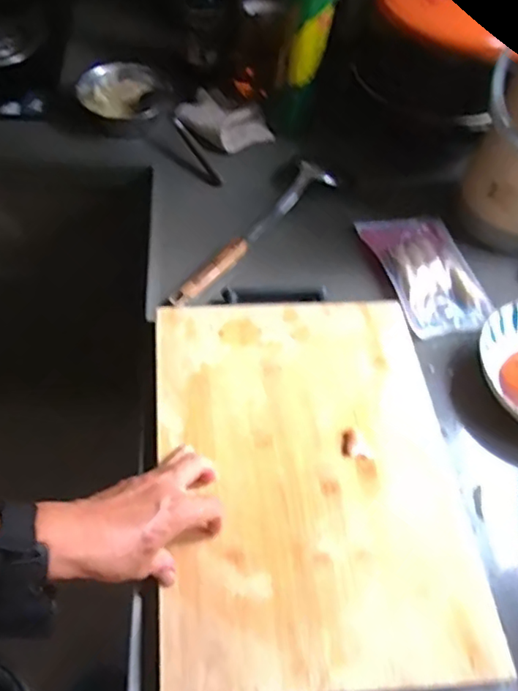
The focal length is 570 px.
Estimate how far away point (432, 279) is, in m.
0.685
